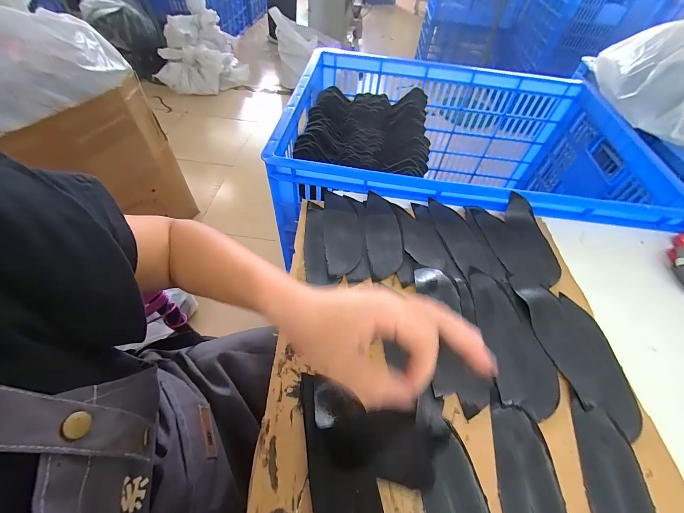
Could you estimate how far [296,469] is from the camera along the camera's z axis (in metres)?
0.232

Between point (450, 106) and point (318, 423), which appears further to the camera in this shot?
point (450, 106)

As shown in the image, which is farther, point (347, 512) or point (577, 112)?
point (577, 112)

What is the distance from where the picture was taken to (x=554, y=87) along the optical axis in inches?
27.54

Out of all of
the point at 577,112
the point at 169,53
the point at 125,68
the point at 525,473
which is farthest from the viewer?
the point at 169,53

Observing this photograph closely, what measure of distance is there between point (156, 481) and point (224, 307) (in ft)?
3.353

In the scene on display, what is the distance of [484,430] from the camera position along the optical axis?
0.256 m

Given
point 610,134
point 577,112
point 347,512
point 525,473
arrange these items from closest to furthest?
1. point 347,512
2. point 525,473
3. point 610,134
4. point 577,112

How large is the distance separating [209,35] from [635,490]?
2.803m

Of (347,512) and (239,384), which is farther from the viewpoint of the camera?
(239,384)

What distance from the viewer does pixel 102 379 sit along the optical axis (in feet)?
0.687

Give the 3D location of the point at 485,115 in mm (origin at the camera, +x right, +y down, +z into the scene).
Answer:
(387, -379, 774)

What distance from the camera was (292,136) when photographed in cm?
52.9

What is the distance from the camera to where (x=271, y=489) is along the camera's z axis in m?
0.224

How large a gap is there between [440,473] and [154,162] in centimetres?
120.8

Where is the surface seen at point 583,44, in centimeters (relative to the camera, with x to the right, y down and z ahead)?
(149.7, -131.2, 178.1)

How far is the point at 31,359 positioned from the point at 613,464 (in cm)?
43.7

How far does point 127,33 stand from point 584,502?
2850mm

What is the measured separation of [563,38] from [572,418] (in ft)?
8.098

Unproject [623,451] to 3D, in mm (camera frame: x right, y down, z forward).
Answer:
(244, 169, 249)

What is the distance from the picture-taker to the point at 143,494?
0.251m

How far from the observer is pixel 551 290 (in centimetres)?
34.8

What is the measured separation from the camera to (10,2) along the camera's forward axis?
72.0cm
